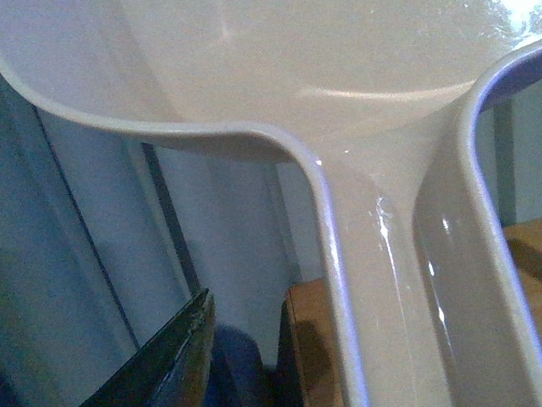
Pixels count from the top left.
> How far away does the white dustpan located at (290,50) sit from the point where this was shot?
~16.7 centimeters.
> How far away does the spot at (459,9) sit from the point where this was shot?
~15.3 centimeters.
> How far away does the spot at (308,13) sit from the point where this was shot?
~16.7 centimeters.
> How far away does the spot at (467,229) sit from the point where this was shot?
~7.0 centimeters.
